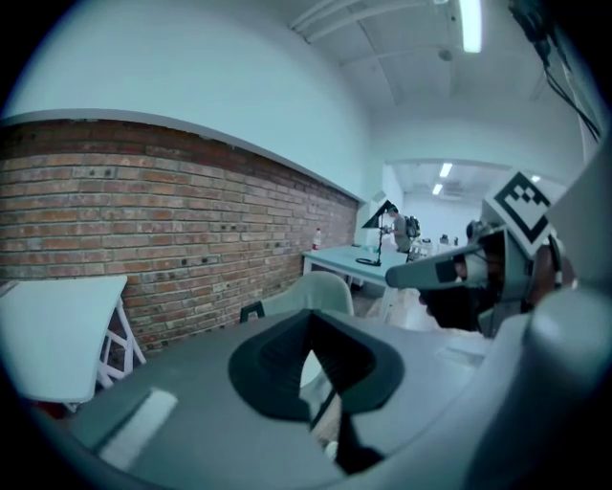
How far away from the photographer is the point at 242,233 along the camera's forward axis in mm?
826

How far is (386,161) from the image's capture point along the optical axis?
6.255 feet

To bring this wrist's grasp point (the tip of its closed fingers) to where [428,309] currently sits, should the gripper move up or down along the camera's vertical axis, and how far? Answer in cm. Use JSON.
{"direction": "down", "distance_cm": 4.4}

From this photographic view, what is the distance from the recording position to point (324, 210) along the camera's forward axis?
57.62 inches

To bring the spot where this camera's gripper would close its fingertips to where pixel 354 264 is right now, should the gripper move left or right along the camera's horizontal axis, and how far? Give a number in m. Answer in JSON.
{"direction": "right", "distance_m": 0.341}

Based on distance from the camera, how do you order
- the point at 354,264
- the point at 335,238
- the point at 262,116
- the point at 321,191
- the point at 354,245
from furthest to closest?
1. the point at 354,245
2. the point at 335,238
3. the point at 321,191
4. the point at 354,264
5. the point at 262,116

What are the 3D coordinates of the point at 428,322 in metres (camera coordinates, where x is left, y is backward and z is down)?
(-1.523, -1.350, 1.049)

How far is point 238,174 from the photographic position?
0.75 m

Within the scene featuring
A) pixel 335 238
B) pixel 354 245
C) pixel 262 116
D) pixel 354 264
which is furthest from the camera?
pixel 354 245

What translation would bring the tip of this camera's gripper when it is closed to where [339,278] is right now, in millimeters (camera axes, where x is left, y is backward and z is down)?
(-145, -559, 134)

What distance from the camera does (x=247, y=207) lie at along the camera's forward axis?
82.6cm

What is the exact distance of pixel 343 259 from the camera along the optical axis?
1.16 m

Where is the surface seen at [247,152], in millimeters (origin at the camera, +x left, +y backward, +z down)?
(367, -752, -527)

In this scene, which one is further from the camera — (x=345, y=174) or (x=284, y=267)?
(x=345, y=174)

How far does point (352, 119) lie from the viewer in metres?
1.45

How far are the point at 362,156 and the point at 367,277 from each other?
1731 millimetres

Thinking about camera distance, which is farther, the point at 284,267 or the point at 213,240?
the point at 284,267

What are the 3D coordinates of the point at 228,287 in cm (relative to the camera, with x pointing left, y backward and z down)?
(49.0, -79.3, 29.2)

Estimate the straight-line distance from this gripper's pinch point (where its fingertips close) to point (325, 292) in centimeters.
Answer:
61.5

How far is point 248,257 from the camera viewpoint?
881 millimetres

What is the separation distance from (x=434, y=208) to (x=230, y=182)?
742.3 cm

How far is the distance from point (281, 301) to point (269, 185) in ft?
2.41

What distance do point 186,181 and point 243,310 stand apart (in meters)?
0.67

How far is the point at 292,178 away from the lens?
1.06m

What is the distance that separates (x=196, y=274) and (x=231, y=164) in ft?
2.08

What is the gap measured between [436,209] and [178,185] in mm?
7730

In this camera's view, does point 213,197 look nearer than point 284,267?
Yes
